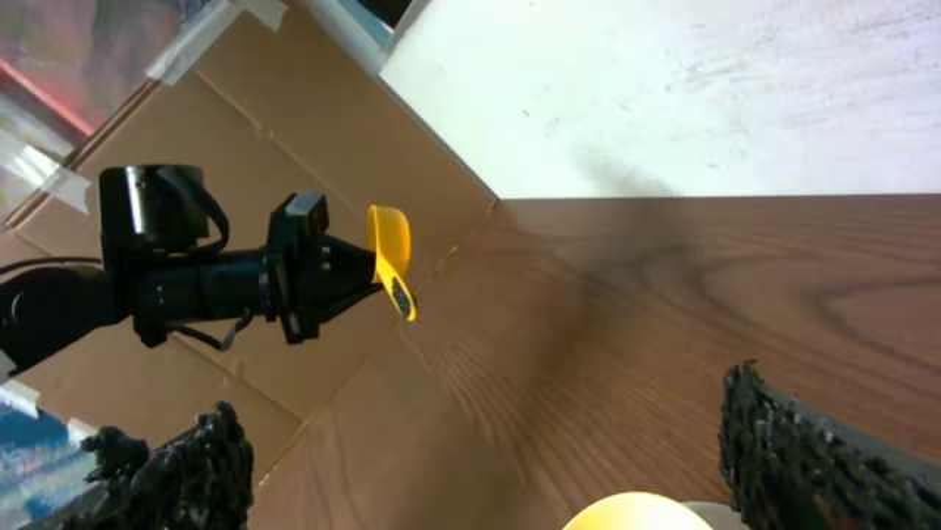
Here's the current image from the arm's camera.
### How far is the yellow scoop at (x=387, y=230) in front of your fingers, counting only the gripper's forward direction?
About 28.0 cm, forward only.

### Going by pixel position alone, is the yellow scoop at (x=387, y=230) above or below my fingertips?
The yellow scoop at (x=387, y=230) appears above the fingertips in the frame.

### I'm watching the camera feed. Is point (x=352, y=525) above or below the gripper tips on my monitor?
In the photo, point (x=352, y=525) is below the gripper tips.

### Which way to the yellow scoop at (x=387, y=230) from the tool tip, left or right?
Left, no doubt.

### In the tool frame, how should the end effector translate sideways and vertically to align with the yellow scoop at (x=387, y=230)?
It's 6.4 cm left and 6.2 cm down.

